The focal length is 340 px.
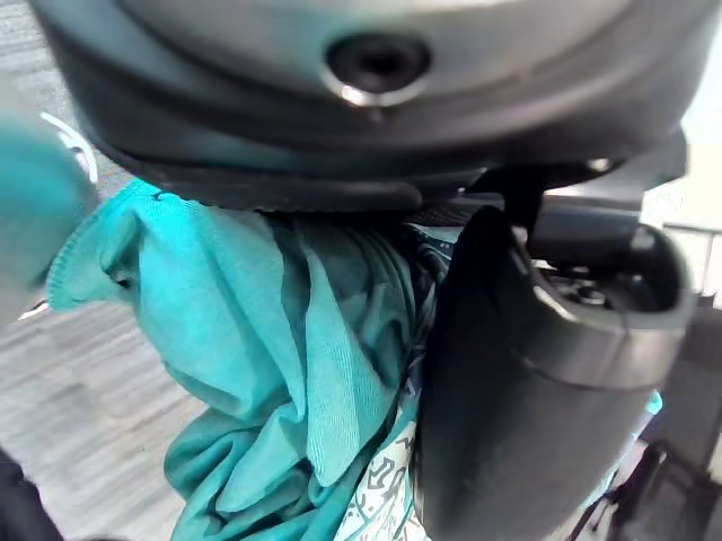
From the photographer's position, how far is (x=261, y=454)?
84 millimetres

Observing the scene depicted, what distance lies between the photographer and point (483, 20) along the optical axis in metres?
0.040

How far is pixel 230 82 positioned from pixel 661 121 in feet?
0.197

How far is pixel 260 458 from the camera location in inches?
3.32

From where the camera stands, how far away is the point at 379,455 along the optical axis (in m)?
0.084

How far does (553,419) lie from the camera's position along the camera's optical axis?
54 millimetres

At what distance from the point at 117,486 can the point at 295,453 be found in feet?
3.257

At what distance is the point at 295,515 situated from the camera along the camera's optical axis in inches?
3.60

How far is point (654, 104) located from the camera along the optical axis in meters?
0.045

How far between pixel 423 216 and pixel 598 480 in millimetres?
65

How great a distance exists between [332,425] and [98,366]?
898mm

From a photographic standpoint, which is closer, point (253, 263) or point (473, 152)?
point (473, 152)

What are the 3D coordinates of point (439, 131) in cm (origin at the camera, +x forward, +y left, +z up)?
(4.7, -0.9, 2.2)

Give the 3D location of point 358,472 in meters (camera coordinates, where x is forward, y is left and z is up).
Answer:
(0.085, 0.004, -0.046)

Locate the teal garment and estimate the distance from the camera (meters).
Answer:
(261, 361), 0.082 meters

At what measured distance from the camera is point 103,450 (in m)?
0.752

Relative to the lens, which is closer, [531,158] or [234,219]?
[531,158]

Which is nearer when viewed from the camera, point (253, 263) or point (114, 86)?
point (114, 86)
